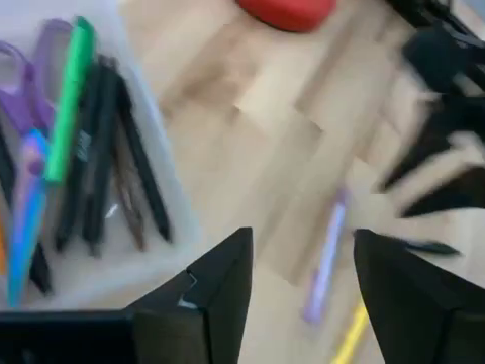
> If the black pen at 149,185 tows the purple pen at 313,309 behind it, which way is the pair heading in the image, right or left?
left
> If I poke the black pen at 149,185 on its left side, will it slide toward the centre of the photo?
yes
